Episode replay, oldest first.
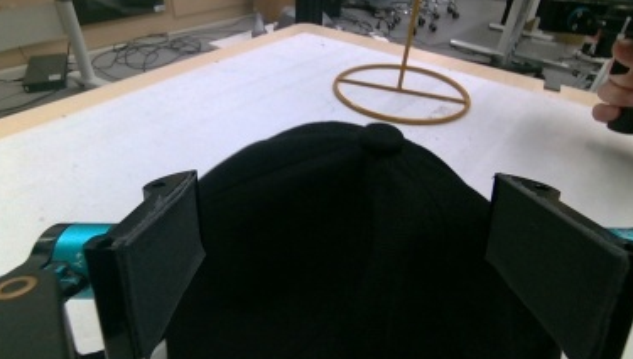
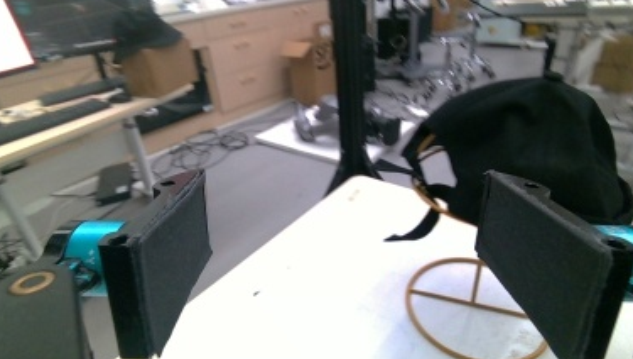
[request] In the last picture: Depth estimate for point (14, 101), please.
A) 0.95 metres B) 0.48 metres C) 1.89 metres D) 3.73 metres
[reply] C) 1.89 metres
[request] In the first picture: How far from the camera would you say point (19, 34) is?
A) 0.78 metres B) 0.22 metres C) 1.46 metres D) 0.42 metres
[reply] C) 1.46 metres
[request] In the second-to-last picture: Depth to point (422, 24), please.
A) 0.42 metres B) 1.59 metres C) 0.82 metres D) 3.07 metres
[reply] D) 3.07 metres
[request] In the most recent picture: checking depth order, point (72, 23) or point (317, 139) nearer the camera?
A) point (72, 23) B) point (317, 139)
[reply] A) point (72, 23)
